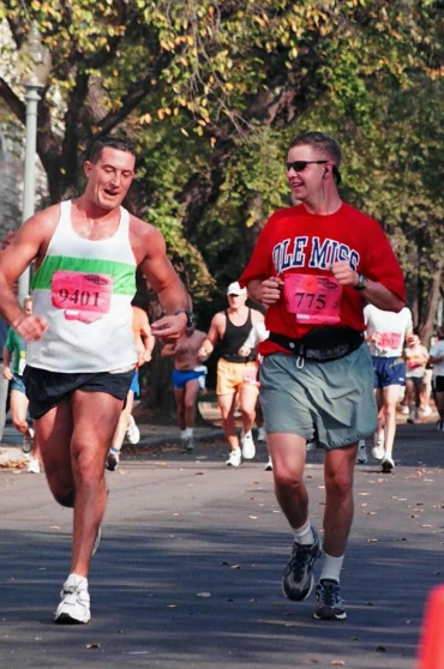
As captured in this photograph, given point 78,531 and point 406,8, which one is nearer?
point 78,531

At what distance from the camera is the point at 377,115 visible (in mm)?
62405

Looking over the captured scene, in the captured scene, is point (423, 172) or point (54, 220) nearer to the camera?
point (54, 220)

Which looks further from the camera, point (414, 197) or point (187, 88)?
point (414, 197)

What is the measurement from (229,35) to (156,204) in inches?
523

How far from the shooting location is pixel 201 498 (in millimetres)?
29615

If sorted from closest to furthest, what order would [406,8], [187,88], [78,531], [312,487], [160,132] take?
[78,531], [312,487], [187,88], [406,8], [160,132]

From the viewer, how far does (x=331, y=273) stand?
15393mm

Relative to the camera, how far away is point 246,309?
41.6m

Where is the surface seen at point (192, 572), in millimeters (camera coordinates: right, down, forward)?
(-151, 1222, 18534)

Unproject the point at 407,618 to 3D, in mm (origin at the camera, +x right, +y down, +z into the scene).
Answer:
(778, 1190, 15142)

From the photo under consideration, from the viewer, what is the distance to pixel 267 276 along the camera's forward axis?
52.8 ft

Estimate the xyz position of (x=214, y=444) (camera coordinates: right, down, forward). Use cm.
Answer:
(-12, 167, 5493)

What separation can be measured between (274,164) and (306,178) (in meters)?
39.4

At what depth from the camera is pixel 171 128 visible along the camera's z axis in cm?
6207

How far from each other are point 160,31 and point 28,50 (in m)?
2.14

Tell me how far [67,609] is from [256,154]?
40770 millimetres

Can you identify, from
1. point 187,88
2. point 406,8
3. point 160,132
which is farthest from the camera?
point 160,132

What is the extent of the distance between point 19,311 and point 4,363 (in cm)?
2428

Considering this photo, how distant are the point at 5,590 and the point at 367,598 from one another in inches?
67.5

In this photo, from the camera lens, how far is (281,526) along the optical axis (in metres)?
24.2

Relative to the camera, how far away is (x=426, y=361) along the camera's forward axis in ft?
216

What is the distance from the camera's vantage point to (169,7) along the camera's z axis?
40591 mm
